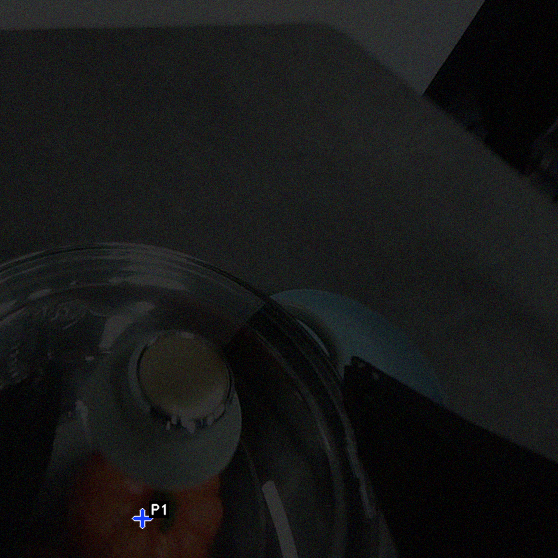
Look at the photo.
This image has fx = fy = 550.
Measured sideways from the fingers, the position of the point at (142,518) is 1.2 inches left.
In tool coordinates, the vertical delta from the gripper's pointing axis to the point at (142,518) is 5.5 inches down.
